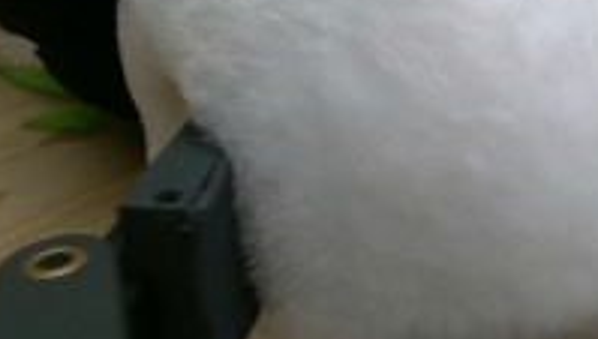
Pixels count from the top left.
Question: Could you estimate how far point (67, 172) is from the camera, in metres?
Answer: 0.175 m, roughly.

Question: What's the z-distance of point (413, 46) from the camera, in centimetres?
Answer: Somewhere near 7.0 cm.

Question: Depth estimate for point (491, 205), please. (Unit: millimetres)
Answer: 72 mm, roughly.

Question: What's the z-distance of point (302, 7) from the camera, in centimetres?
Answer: Looks like 7.5 cm.

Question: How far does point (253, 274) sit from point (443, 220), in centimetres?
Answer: Somewhere around 2.8 cm.

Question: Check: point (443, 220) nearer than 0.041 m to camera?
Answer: No.

